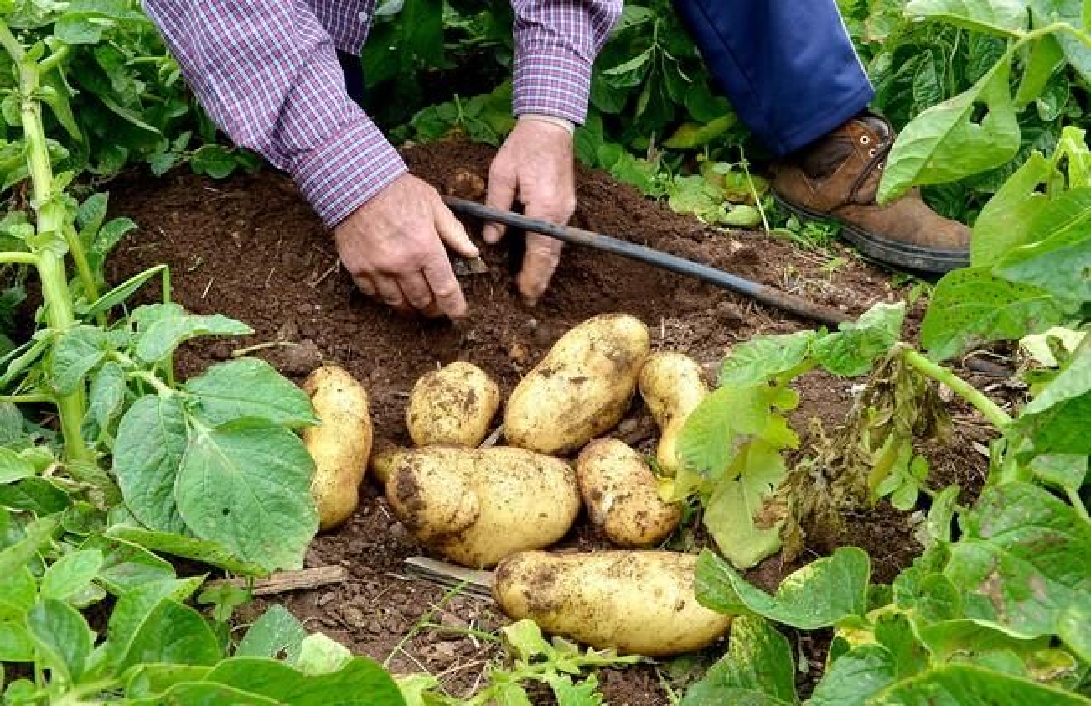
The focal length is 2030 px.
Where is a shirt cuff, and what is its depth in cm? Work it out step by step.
Position in the image: (347, 170)
Opposite edges: (307, 200), (387, 141)
Size in the image = sqrt((387 - 307)**2 + (200 - 141)**2) = 99 px
True size ~ 9.2 cm
Distance from the camera = focal length * true size / size in the image = 2030 * 9.2 / 99 = 188.6 cm
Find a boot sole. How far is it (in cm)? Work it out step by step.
Position in the image: (889, 245)
Opposite edges: (773, 197), (967, 265)
Size in the image = sqrt((967 - 773)**2 + (265 - 197)**2) = 206 px
True size ~ 21.3 cm
Distance from the camera = focal length * true size / size in the image = 2030 * 21.3 / 206 = 209.9 cm
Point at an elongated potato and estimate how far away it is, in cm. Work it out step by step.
Position in the image: (610, 599)
Opposite edges: (496, 581), (729, 619)
Size in the image = sqrt((729 - 496)**2 + (619 - 581)**2) = 236 px
True size ~ 18.1 cm
Distance from the camera = focal length * true size / size in the image = 2030 * 18.1 / 236 = 155.7 cm
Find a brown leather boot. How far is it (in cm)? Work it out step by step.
Position in the image: (855, 207)
Opposite edges: (798, 151), (964, 265)
Size in the image = sqrt((964 - 798)**2 + (265 - 151)**2) = 201 px
True size ~ 21.7 cm
Distance from the camera = focal length * true size / size in the image = 2030 * 21.7 / 201 = 219.2 cm
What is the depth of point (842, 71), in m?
2.20
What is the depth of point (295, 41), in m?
1.87
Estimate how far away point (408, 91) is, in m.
2.25
